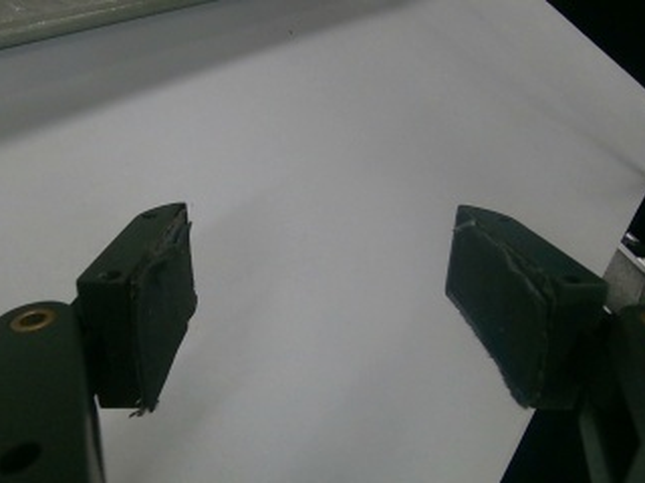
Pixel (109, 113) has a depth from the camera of 0.190 m.
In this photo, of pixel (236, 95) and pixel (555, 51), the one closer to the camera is pixel (236, 95).
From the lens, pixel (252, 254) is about 0.188 m away.
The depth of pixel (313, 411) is 0.168 m.
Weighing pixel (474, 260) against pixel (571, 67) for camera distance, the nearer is pixel (474, 260).
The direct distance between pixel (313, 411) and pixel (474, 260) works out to 0.099 m.
